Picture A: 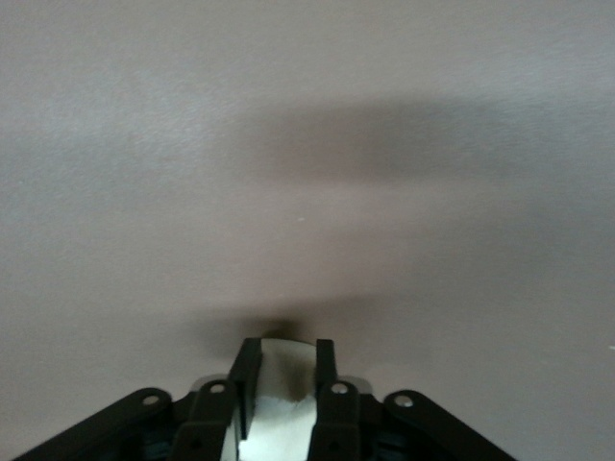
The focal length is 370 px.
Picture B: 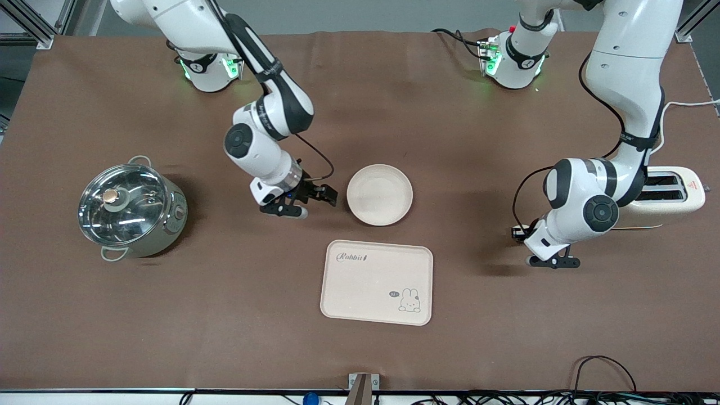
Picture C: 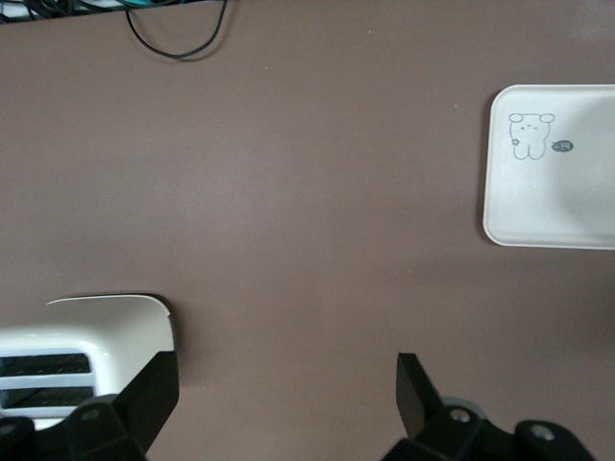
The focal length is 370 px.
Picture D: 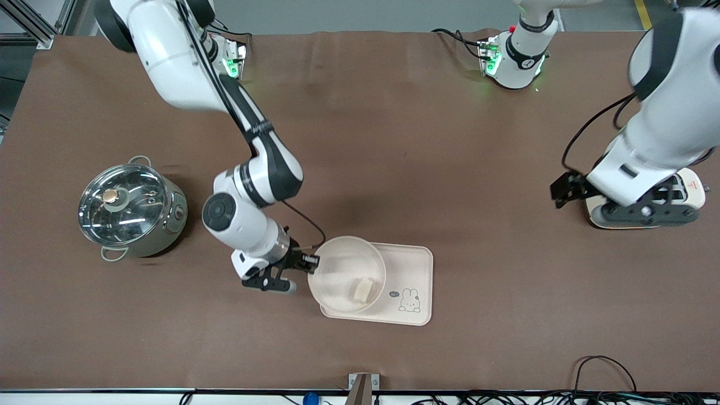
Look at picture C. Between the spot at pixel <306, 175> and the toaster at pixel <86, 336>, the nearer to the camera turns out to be the toaster at pixel <86, 336>.
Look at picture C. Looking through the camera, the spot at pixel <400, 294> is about 55.4 cm away.
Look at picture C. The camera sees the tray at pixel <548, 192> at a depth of 51.9 cm.
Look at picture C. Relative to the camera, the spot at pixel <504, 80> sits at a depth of 51.3 cm.
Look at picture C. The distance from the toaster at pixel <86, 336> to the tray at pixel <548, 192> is 62.8 cm.
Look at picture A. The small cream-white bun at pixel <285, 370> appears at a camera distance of 15.3 cm.
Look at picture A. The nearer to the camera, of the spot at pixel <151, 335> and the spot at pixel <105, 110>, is the spot at pixel <105, 110>.
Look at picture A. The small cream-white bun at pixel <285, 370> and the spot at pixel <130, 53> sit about 14.0 cm from each other.
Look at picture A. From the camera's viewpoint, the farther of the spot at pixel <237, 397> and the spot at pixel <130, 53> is the spot at pixel <130, 53>.
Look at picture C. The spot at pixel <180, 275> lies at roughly 58.0 cm from the camera.
